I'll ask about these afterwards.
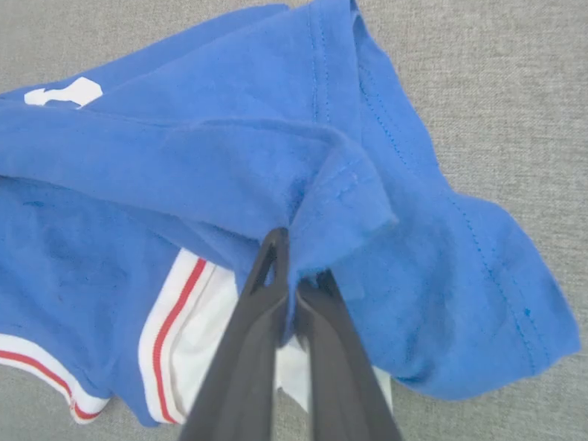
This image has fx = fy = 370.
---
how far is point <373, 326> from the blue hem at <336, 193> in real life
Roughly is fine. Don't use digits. five centimetres
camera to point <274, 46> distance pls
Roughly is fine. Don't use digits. fifteen centimetres
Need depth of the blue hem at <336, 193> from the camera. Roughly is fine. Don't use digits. nine centimetres
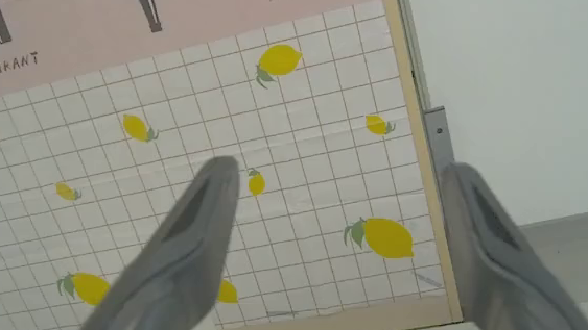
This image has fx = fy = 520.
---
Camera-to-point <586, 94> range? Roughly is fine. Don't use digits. ninety-seven centimetres
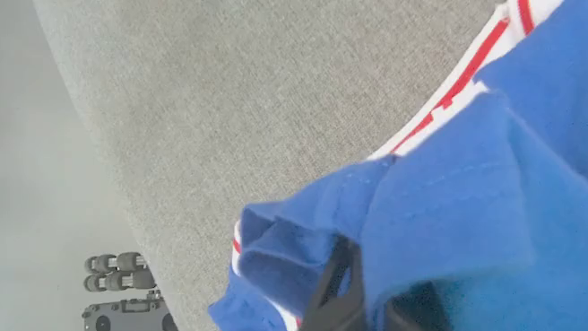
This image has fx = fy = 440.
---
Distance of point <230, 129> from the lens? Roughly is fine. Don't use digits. twenty-three centimetres
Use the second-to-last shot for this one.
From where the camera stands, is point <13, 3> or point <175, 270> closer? point <175, 270>
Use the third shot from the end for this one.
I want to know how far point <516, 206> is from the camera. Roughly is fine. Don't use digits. fourteen centimetres
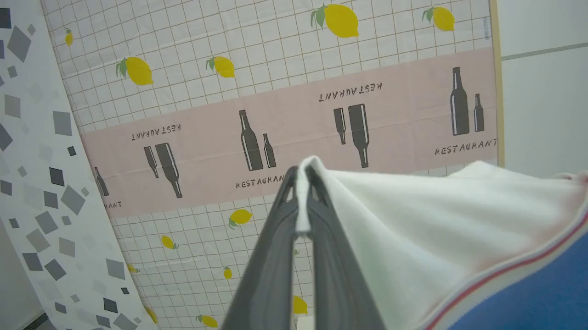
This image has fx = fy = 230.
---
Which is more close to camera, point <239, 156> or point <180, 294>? point <239, 156>
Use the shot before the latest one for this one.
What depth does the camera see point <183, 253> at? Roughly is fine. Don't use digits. twenty-five centimetres
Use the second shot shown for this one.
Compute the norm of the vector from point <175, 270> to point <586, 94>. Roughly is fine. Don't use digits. one hundred seven centimetres
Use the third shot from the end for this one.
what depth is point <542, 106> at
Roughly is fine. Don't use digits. ninety-nine centimetres
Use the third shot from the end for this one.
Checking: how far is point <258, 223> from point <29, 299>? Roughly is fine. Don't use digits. fifty-three centimetres
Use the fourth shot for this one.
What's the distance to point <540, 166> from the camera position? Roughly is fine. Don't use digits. seventy centimetres
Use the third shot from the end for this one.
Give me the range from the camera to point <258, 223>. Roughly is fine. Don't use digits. ninety-seven centimetres
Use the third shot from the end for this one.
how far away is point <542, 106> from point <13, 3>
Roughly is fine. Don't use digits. one hundred centimetres
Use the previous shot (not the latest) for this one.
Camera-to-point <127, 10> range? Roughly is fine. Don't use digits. twenty-nine centimetres
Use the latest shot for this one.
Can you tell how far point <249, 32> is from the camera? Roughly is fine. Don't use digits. sixty-one centimetres
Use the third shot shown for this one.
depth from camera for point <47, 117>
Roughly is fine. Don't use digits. one hundred thirty-four centimetres
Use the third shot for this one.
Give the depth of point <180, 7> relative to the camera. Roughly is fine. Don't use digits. twenty-six centimetres
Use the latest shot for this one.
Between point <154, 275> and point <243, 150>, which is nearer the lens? point <243, 150>
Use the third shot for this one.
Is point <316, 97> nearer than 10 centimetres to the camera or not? nope
